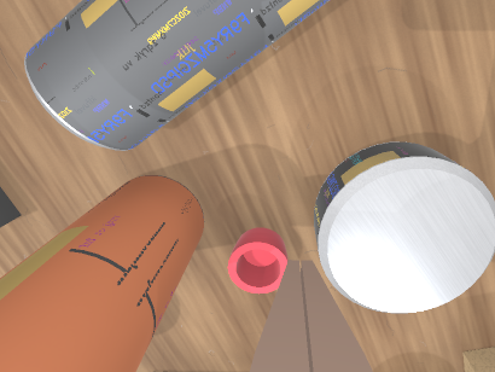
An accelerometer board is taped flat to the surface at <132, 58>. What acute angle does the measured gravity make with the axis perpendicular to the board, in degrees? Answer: roughly 10°
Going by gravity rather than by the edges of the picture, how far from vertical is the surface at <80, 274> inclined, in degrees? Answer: roughly 0°
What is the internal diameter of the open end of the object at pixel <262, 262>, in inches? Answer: roughly 1 in
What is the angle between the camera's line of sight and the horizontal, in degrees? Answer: roughly 67°
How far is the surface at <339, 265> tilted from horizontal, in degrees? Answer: roughly 0°
